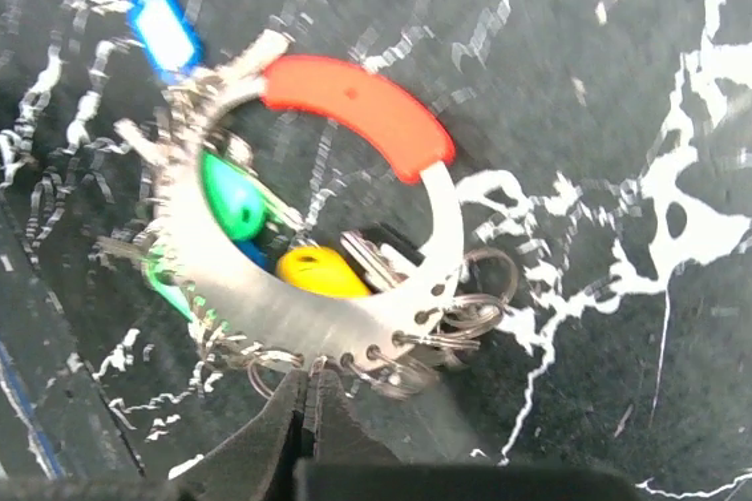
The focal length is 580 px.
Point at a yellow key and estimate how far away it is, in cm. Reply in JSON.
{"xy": [312, 269], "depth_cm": 19.3}
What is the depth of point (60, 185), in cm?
28.4
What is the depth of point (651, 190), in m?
0.15
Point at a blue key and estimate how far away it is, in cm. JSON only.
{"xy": [157, 16], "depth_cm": 22.6}
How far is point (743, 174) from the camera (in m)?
0.14
